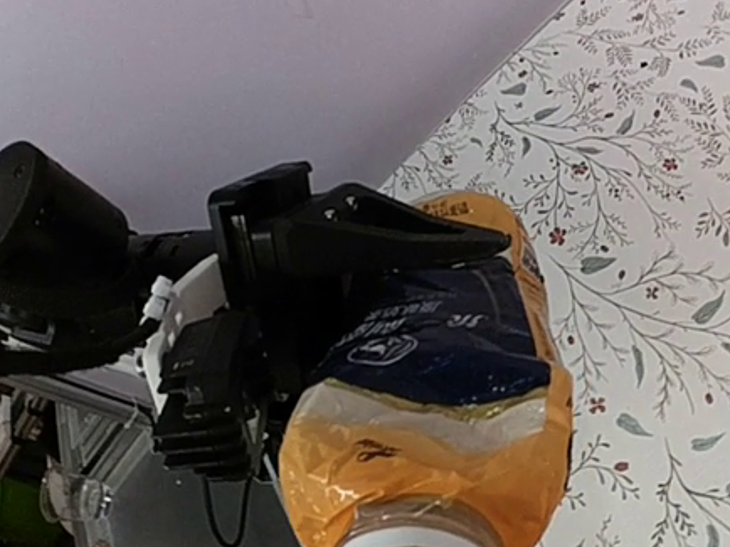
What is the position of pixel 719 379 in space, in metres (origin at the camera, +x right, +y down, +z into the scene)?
(0.263, 0.075, 0.365)

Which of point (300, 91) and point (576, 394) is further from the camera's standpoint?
point (300, 91)

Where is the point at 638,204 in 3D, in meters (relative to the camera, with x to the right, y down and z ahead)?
(0.241, -0.064, 0.468)

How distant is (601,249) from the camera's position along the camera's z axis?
473 mm

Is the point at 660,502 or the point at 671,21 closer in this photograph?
the point at 660,502

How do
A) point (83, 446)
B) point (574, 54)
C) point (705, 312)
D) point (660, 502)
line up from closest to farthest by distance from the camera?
point (660, 502)
point (705, 312)
point (574, 54)
point (83, 446)

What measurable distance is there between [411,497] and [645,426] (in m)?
0.363

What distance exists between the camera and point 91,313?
22.5 cm

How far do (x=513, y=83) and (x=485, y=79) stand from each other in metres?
0.102

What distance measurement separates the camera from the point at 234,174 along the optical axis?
2.144 ft

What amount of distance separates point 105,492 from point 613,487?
72.4 centimetres

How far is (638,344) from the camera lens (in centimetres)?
41.8

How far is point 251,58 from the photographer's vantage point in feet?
1.921

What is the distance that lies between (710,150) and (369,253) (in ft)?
1.343

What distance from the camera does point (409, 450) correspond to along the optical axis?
102 mm

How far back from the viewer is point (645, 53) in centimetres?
52.9

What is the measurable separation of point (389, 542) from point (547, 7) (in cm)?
76.2

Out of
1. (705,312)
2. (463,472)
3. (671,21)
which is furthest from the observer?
(671,21)

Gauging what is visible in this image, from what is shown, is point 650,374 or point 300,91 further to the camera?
point 300,91

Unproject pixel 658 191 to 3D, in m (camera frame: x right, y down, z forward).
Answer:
(0.259, -0.077, 0.461)

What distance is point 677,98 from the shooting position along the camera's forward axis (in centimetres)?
48.5

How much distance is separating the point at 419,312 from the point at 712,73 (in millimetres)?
500

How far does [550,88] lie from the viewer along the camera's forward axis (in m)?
0.589
